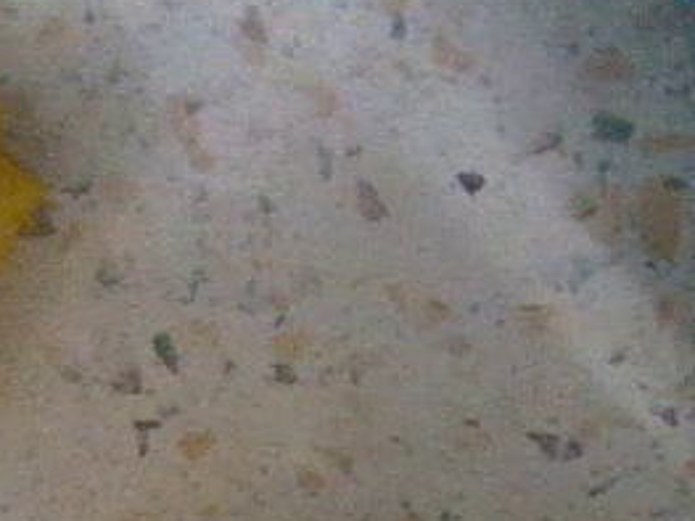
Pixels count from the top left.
The distance from the camera to the spot at <350, 456> comes out to 7.8 cm.
The distance from the camera to the spot at <186, 160> comes out to 7.3 cm.
The distance from the camera to the spot at <397, 485> comes out to 7.9 cm.
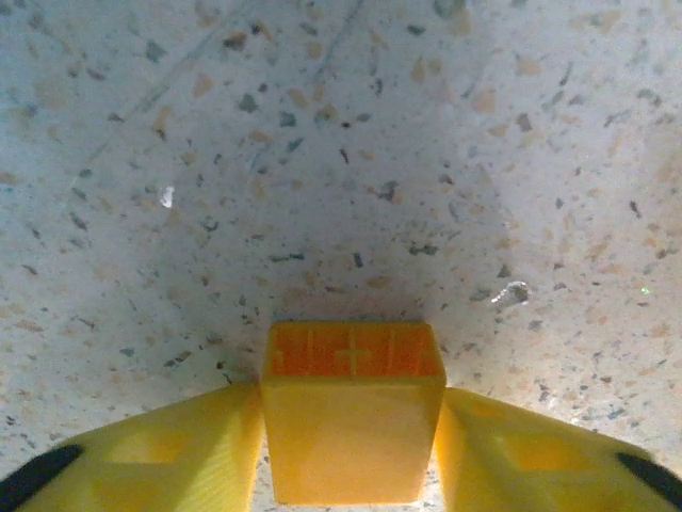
The distance from the camera to the spot at <11, 163> comes out to 6.5 cm.
The distance from the camera to the spot at <363, 412> comes out to 7.1 cm.
The distance from the camera to the spot at <184, 348> comes out to 8.5 cm.
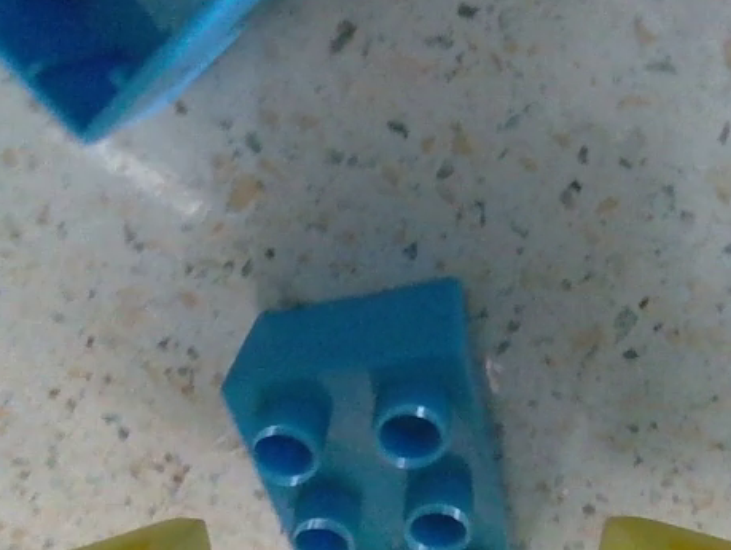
The distance from the camera to the spot at <526, 515> comes out to 10.8 cm.
The distance from the camera to the spot at <34, 322> comes out to 10.1 cm.
The distance from the camera to the spot at <70, 43> comes out to 6.3 cm.
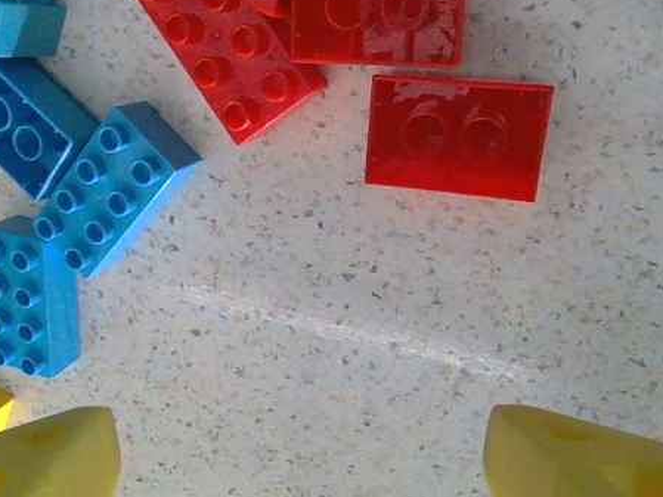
The distance from the camera to the spot at <222, 81> comes out to 17.4 cm.
The distance from the camera to the spot at <176, 391> comes out to 24.8 cm.
The distance from the camera to the spot at <291, 398> comes out to 23.3 cm.
